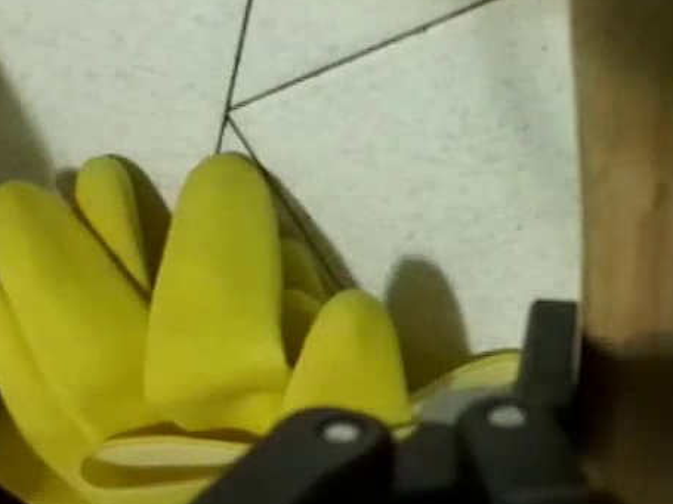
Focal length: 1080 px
| camera depth of the surface at (49, 55) | 11.0 in. |
| the surface at (235, 39) depth estimate | 10.4 in. |
| depth reading for the surface at (358, 419) | 4.9 in. |
| farther from camera (the surface at (639, 448) vs the surface at (184, 321)) | The surface at (184, 321). |
| measured depth of the surface at (93, 439) | 11.1 in. |
| range to the surface at (546, 142) | 10.1 in. |
